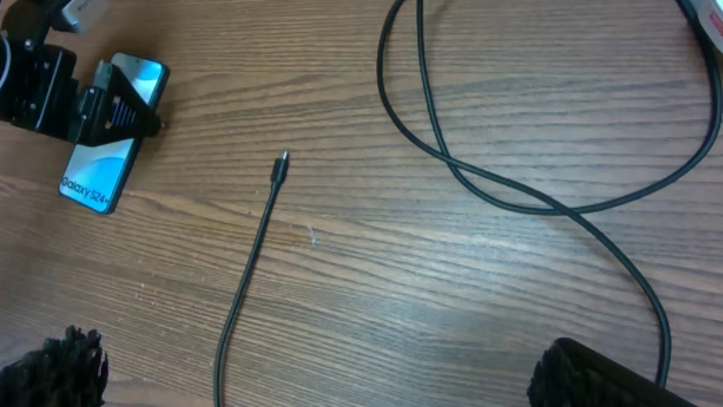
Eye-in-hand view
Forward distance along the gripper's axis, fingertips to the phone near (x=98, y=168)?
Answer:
33.6 cm
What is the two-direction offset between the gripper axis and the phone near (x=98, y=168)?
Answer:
22.8 cm to the left, 8.7 cm down
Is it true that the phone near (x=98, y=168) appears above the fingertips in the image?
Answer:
yes
